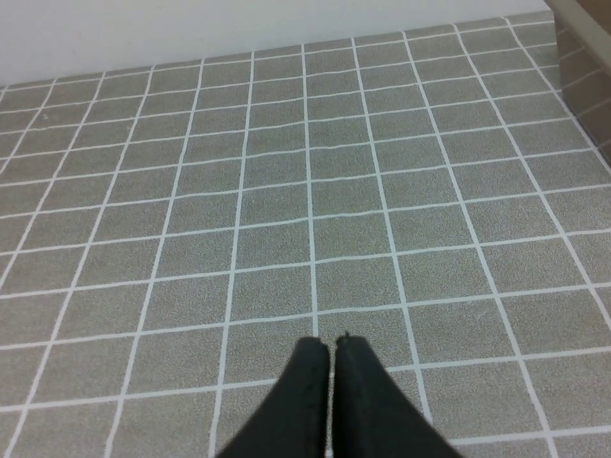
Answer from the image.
3D dist the spot at [605, 220] to the spot at [505, 194] - 5.8 centimeters.
range to the spot at [505, 194] - 36.1 centimeters.
camera proximity the spot at [406, 20] vs the spot at [167, 134] - The spot at [167, 134].
the spot at [342, 207] distance from lens - 37.0 centimeters.
depth at the spot at [605, 220] - 33.3 centimeters.
